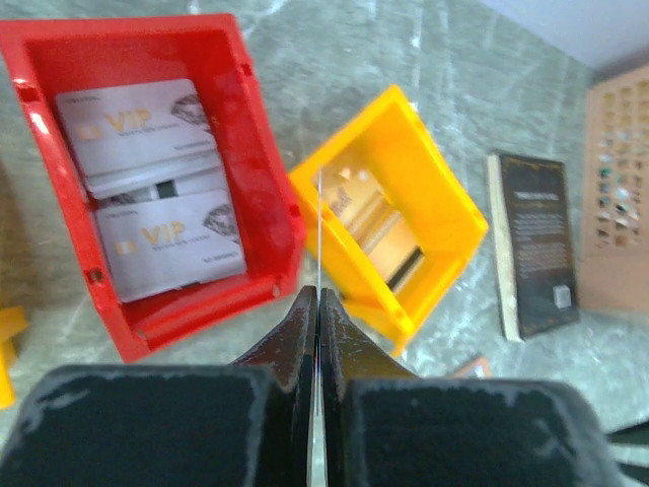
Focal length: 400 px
Quick check: width of the uppermost card? A rough figure will do. -> 5cm wide.
The uppermost card length? A rough figure will do. -> Roughly 9cm at its longest.
Which is closer to where the photo was taken from, the red bin or the uppermost card? -> The red bin is closest.
